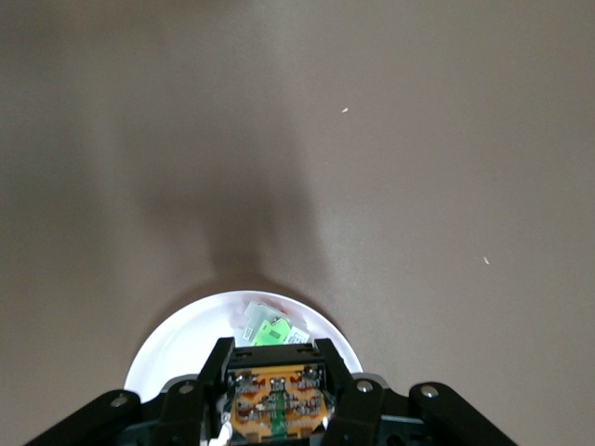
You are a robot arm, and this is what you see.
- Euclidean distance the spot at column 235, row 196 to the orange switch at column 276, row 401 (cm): 18.9
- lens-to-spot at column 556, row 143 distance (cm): 29.4
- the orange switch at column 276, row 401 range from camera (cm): 11.8
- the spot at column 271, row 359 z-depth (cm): 12.9
